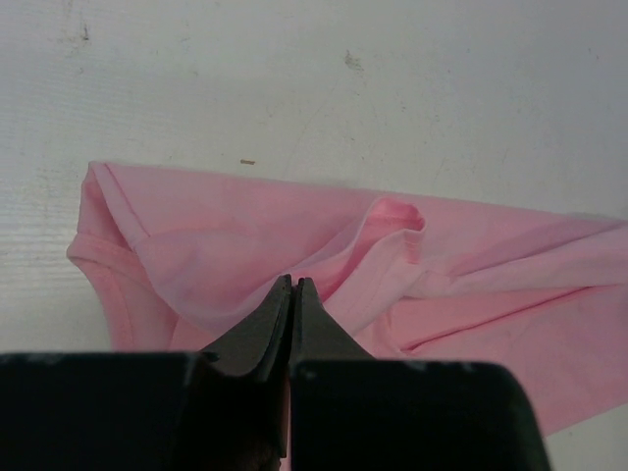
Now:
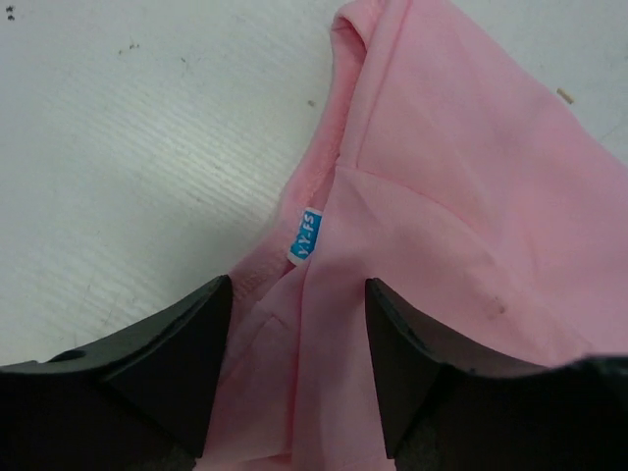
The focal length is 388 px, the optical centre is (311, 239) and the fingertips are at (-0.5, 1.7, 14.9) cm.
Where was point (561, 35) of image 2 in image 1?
[223, 129]
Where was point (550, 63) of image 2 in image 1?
[227, 149]
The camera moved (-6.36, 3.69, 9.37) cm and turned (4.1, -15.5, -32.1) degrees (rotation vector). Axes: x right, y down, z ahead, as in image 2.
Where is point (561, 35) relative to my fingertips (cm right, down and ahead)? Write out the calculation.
Match in image 1: (223, 129)
Lens distortion: small
With the camera's turn undone = (223, 129) rotated by (-4.1, 15.5, 32.1) degrees = (387, 157)
Parallax in x = 387 - 561 = -174 px
Pixels from centre = 387 - 311 = 76 px
Depth = (focal length * move right - pixels from centre * move ahead) / parallax = (388 * (-6.36) - 76 * 9.37) / (-174) = (-2467.68 - 712.12) / (-174) = -3179.8 / (-174) = 18.3 cm
Right of the camera ≈ 12.0 cm
Down from the camera ≈ -9.8 cm
From the fingertips = (right, down, depth) - fingertips = (12.0, -9.8, 18.3) - (-0.5, 1.7, 14.9) = (12.5, -11.5, 3.4) cm
Would closing now pinch that exact spot? no
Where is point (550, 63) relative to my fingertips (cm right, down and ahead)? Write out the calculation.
Match in image 1: (227, 149)
Lens distortion: small
With the camera's turn undone = (227, 149) rotated by (-4.1, 15.5, 32.1) degrees = (380, 175)
Parallax in x = 380 - 550 = -170 px
Pixels from centre = 380 - 311 = 69 px
Depth = (focal length * move right - pixels from centre * move ahead) / parallax = (388 * (-6.36) - 69 * 9.37) / (-170) = (-2467.68 - 646.53) / (-170) = -3114.21 / (-170) = 18.3 cm
Right of the camera ≈ 11.4 cm
Down from the camera ≈ -8.5 cm
From the fingertips = (right, down, depth) - fingertips = (11.4, -8.5, 18.3) - (-0.5, 1.7, 14.9) = (11.9, -10.2, 3.4) cm
Would closing now pinch that exact spot? no
